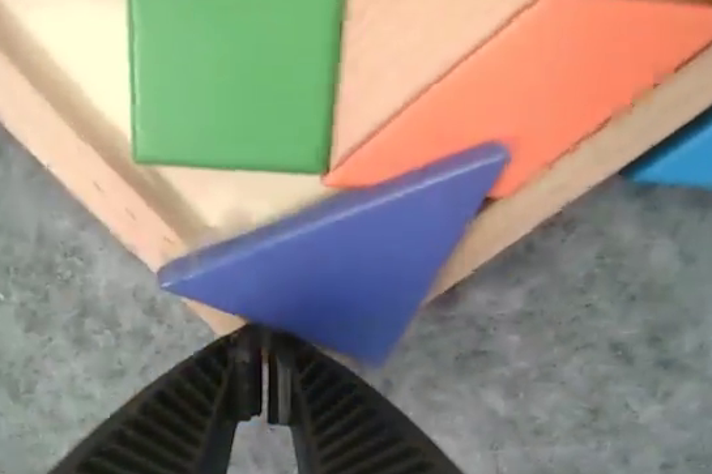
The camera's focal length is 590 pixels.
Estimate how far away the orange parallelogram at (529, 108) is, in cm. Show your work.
Real span ≈ 2.5 cm
Edges: (483, 46), (563, 153)
Span in pixels = √((563 − 483)² + (153 − 46)²) = 134 px
Depth = focal length × real span ÷ span in pixels = 590 × 2.5 ÷ 134 = 11.0 cm
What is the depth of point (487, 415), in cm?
14.0
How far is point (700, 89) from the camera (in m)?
0.104
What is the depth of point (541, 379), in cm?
13.6
